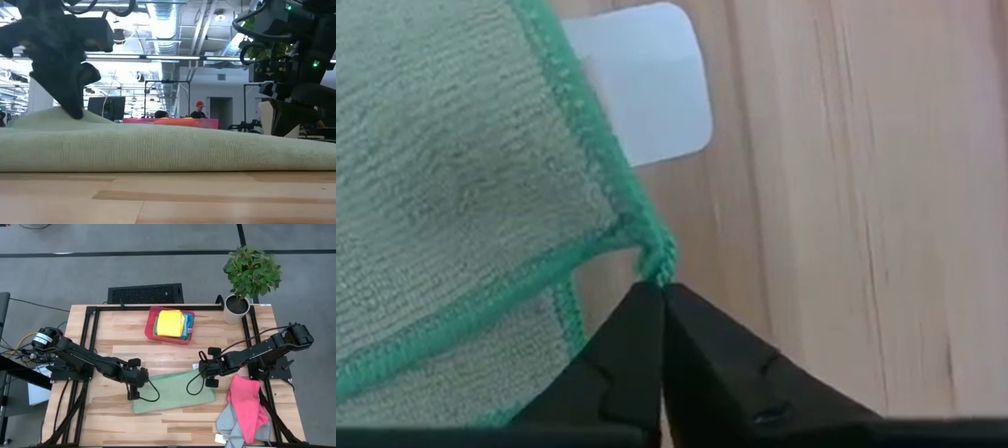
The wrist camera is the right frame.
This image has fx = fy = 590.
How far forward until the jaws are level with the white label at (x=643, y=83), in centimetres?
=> about 3.9 cm
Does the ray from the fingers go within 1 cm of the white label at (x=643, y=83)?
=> nope
